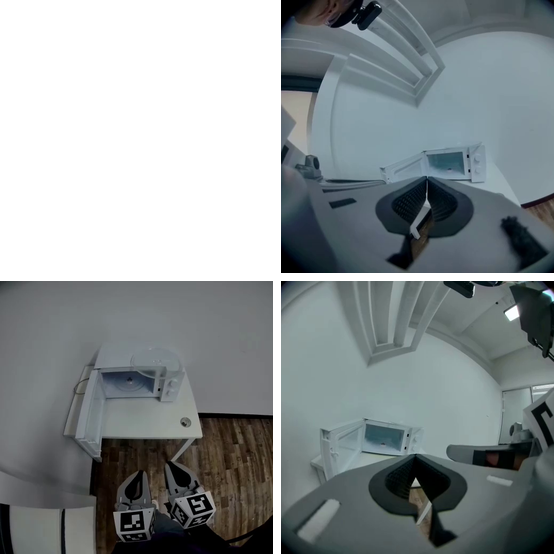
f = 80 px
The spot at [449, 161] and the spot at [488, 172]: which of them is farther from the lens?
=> spot at [449, 161]
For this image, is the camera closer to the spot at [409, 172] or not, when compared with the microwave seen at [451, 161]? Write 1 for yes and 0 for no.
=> 1
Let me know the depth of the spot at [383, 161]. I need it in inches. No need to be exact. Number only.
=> 25
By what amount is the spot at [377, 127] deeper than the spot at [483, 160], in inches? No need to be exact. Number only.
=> 10
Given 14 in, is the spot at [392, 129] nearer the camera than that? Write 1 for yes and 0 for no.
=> 0
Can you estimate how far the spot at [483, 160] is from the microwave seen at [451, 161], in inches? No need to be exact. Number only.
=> 15
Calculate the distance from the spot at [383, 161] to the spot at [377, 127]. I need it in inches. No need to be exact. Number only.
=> 11
